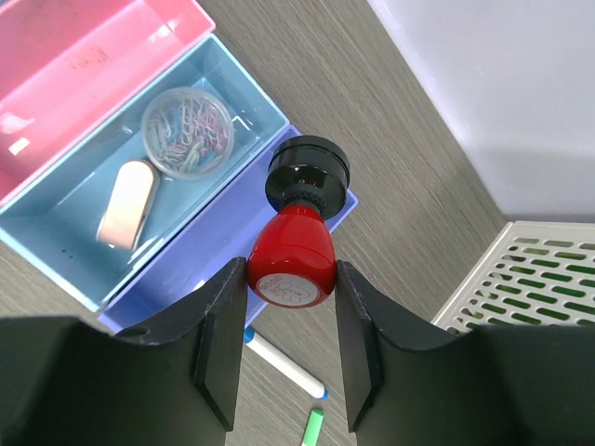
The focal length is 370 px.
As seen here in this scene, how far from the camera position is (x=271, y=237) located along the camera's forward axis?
0.13 meters

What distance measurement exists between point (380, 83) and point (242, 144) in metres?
0.15

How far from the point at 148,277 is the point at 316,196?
0.608 feet

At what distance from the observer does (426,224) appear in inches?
14.38

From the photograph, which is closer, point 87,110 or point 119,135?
point 119,135

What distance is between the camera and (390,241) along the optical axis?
352mm

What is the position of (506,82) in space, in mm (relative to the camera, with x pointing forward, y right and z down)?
(298, 172, -116)

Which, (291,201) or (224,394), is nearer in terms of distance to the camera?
(224,394)

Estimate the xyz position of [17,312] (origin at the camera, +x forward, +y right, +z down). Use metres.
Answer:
(0.257, -0.201, 0.064)

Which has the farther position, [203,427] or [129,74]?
[129,74]

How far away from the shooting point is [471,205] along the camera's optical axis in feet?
1.25

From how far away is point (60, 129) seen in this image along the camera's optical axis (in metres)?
0.26

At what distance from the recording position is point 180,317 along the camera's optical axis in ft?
0.28

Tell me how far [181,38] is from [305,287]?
0.23 m

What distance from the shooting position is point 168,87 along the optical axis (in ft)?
0.78

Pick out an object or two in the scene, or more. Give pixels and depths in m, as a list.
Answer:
- light-blue bin [70,245]: 0.249 m
- violet-blue bin [218,233]: 0.297 m
- pink eraser [125,203]: 0.239 m
- red-and-black stamp [293,251]: 0.128 m

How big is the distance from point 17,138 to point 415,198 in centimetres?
33.1

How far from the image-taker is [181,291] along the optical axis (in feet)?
0.95
